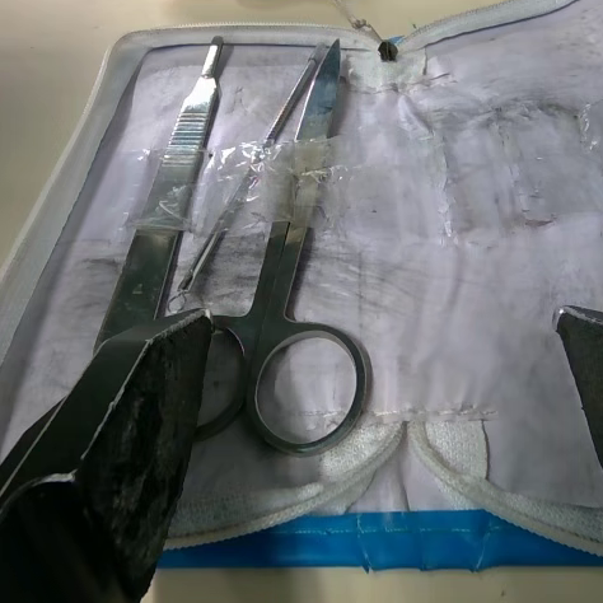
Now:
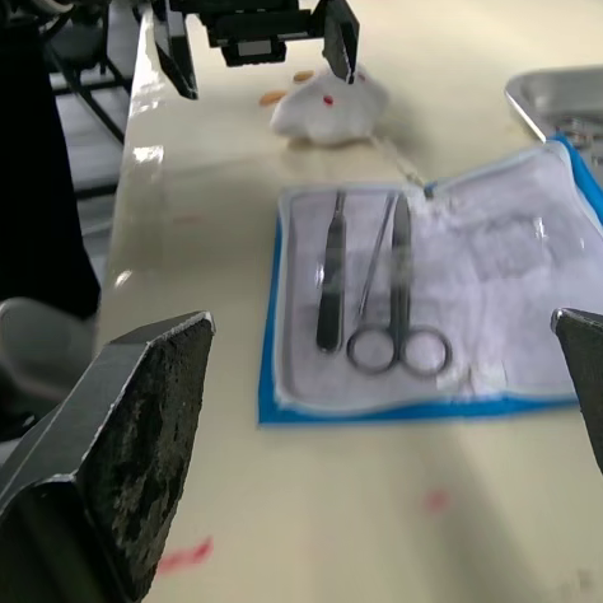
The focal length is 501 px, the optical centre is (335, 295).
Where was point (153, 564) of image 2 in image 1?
on the gripper
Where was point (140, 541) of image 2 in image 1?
on the gripper
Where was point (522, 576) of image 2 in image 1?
out of view
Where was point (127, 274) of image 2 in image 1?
out of view
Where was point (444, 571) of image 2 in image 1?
out of view
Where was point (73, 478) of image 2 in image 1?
on the gripper
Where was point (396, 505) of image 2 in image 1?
out of view
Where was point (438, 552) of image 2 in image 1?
out of view
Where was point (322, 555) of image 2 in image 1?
out of view
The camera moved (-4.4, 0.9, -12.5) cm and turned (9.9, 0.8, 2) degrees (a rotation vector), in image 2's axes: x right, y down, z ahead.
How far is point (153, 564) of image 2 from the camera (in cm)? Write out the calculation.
In image 1: it moves with the camera, so can't triangulate
Depth ≈ 6.9 cm
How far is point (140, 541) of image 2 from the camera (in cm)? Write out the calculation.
In image 1: it moves with the camera, so can't triangulate
Depth ≈ 6.5 cm
